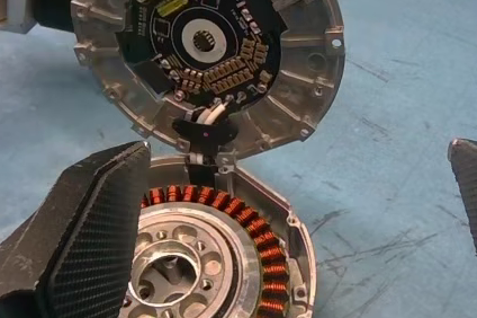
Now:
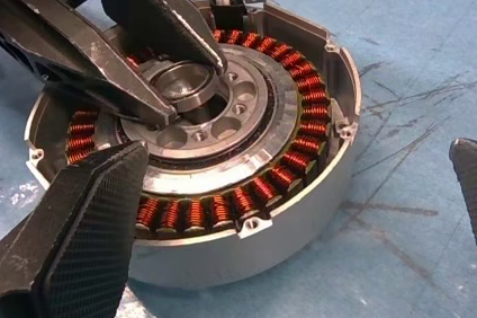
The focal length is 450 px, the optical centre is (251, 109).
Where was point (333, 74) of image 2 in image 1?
[294, 240]
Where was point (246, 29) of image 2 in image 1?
[217, 187]
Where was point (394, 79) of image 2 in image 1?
[351, 230]
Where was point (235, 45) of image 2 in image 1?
[205, 206]
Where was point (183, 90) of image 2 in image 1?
[155, 258]
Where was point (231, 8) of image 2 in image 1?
[203, 167]
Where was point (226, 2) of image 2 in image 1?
[199, 161]
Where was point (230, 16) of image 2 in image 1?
[202, 173]
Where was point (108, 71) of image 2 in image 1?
hidden
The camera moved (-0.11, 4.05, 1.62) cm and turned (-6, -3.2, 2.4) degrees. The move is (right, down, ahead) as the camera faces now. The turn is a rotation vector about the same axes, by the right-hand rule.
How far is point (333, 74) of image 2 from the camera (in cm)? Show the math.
Match in image 1: (294, 240)
Lens distortion: small
Corrected for the turn = (294, 240) rotated by (6, 3.2, -2.4) degrees = (323, 189)
Disparity in y = 189 - 74 = 115 px
Pixels from centre = 189 - 109 = 80 px
Depth = (focal length * move down - pixels from centre * move ahead) / disparity = (450 * 4.05 - 80 * 1.62) / 115 = (1822.5 - 129.6) / 115 = 1692.9 / 115 = 14.7 cm
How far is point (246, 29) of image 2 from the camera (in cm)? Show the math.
Match in image 1: (217, 187)
Lens distortion: small
Corrected for the turn = (217, 187) rotated by (6, 3.2, -2.4) degrees = (245, 140)
Disparity in y = 140 - 29 = 111 px
Pixels from centre = 140 - 109 = 31 px
Depth = (focal length * move down - pixels from centre * move ahead) / disparity = (450 * 4.05 - 31 * 1.62) / 111 = (1822.5 - 50.22) / 111 = 1772.28 / 111 = 16.0 cm
